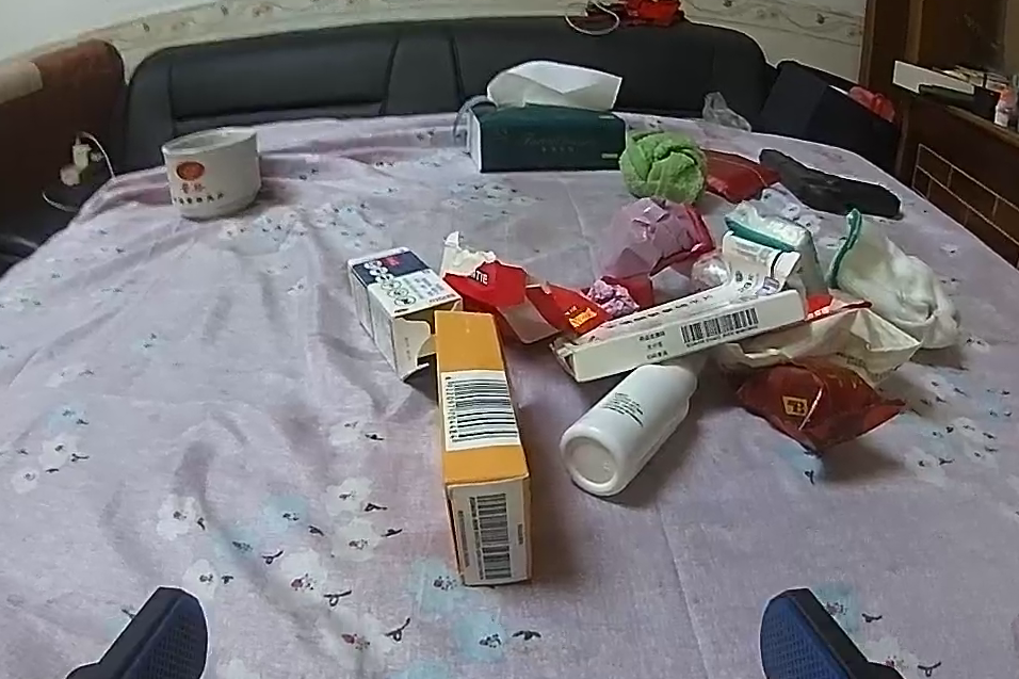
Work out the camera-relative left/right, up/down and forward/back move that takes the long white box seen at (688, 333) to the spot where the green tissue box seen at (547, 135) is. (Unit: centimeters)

2.9 centimeters to the left; 22.5 centimeters up; 31.4 centimeters forward

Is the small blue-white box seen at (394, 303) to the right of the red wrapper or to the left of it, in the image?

left

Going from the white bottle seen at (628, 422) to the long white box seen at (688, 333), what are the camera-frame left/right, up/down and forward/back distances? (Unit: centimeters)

3.5 centimeters to the right; 3.7 centimeters up; 3.6 centimeters forward

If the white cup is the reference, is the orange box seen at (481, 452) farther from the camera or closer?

closer

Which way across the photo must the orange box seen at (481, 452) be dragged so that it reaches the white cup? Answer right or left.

left

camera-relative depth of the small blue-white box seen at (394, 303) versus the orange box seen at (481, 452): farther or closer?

farther

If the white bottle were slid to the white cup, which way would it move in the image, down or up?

up

